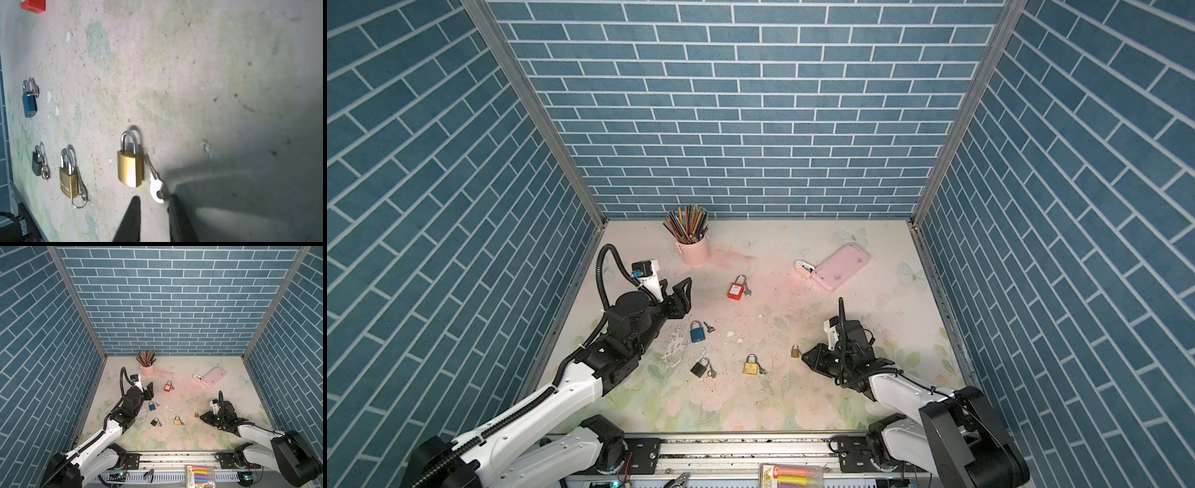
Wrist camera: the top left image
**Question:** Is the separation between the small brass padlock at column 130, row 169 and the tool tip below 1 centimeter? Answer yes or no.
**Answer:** no

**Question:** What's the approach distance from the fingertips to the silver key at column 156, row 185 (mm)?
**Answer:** approximately 11 millimeters

